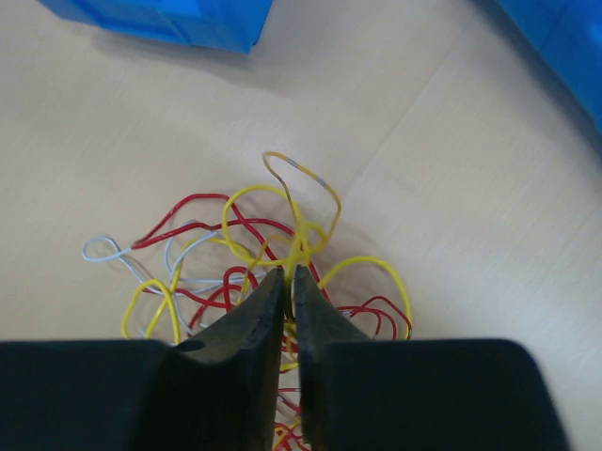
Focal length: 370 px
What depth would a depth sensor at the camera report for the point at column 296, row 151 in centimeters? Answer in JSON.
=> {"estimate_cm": 21.6}
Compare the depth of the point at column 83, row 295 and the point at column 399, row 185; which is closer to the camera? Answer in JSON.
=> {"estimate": "point at column 399, row 185"}
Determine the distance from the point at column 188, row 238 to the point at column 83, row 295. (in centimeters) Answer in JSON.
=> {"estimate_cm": 8.7}
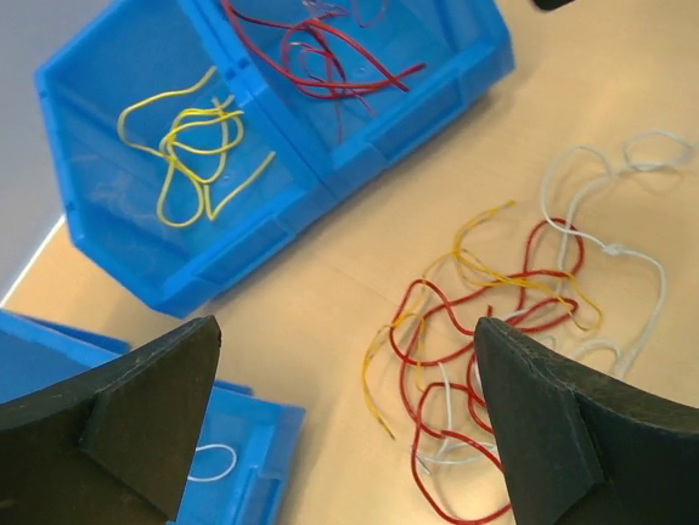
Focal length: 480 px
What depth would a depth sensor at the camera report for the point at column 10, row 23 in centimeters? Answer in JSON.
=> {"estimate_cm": 42.1}
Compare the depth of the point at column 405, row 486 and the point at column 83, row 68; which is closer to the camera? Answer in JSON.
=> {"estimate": "point at column 405, row 486"}
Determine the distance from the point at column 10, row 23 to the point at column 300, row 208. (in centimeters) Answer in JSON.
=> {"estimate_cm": 32.2}
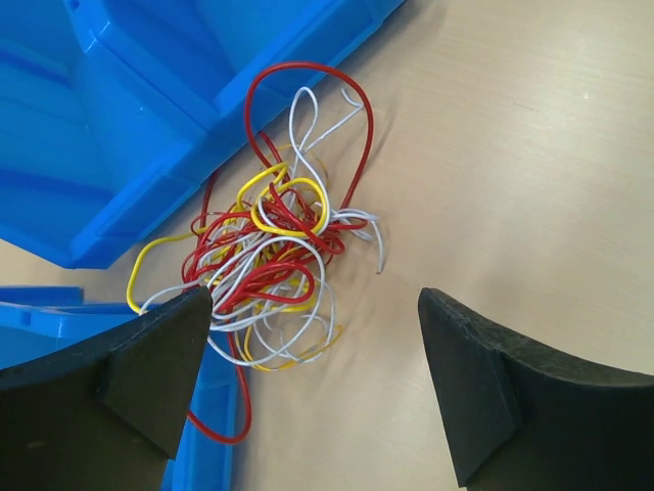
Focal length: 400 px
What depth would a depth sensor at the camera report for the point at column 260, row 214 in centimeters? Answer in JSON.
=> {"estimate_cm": 21.3}
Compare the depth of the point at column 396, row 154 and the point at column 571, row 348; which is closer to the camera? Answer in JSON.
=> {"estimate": "point at column 571, row 348"}
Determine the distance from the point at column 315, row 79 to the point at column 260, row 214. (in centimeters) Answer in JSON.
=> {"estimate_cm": 9.0}
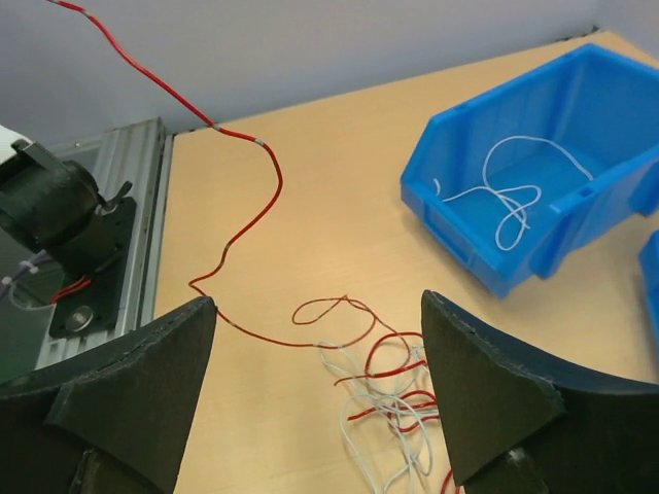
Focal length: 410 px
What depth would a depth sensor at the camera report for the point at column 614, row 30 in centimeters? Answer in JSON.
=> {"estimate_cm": 63.9}
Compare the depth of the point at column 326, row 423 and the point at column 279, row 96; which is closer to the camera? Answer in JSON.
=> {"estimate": "point at column 326, row 423"}
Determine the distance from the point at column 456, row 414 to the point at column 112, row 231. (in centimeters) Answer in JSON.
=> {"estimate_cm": 49.5}
